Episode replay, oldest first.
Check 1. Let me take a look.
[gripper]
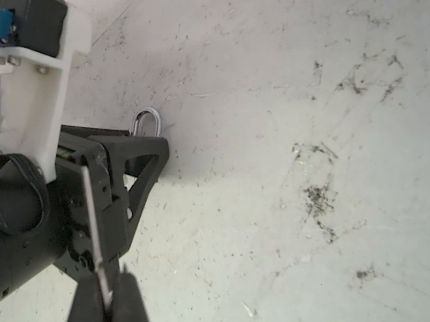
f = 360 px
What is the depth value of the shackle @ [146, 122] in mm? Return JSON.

{"value_mm": 280}

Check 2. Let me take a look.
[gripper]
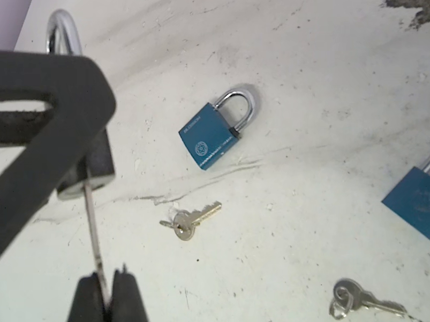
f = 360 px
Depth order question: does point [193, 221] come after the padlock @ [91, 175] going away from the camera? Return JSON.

{"value": true}

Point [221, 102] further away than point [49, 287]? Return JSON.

{"value": false}

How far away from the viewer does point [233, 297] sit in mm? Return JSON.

{"value_mm": 273}

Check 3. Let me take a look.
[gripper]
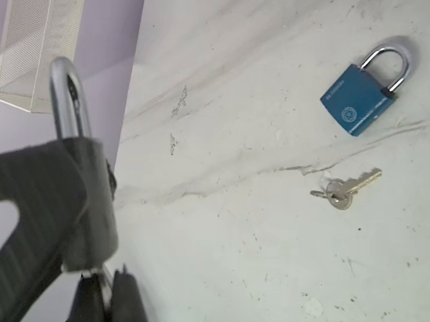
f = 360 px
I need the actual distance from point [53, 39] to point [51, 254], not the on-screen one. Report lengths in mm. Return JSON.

{"value_mm": 432}

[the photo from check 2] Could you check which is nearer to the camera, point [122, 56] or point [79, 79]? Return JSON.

{"value": "point [79, 79]"}

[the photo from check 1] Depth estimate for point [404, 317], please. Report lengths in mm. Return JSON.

{"value_mm": 214}

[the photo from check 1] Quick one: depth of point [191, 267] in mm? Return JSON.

{"value_mm": 260}

